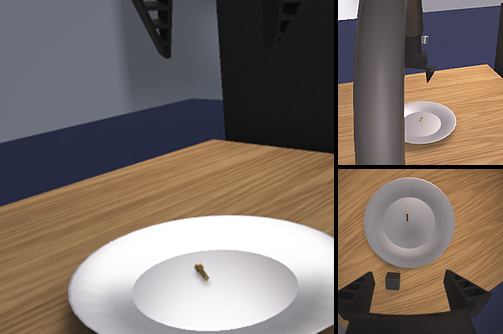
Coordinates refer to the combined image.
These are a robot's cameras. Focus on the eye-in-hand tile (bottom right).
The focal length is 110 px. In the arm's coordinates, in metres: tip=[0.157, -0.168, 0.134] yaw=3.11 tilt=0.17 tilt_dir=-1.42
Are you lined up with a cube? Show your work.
Cube: at (392, 281)
Spot straight below the gripper: (410, 239)
Offset right in the image ≈ -0.054 m
Offset up in the image ≈ -0.117 m
Image right, in the arm's axes = (cos(yaw), sin(yaw)) = (cos(3.11), sin(3.11)) = (-1.000, 0.032)
Image up, in the arm's axes = (-sin(yaw), cos(yaw)) = (-0.032, -1.000)
Move = offset right × image right + offset up × image up = -0.054 × (-1.000, 0.032) + (-0.117) × (-0.032, -1.000) = (0.058, 0.115) m
New position = tip + move = (0.157, -0.168) + (0.058, 0.115) = (0.215, -0.053) m
Length of the move = √(0.058² + 0.115²) = 0.129 m
Lined up (within 0.02 m)? 0.129 ≥ 0.02, so no
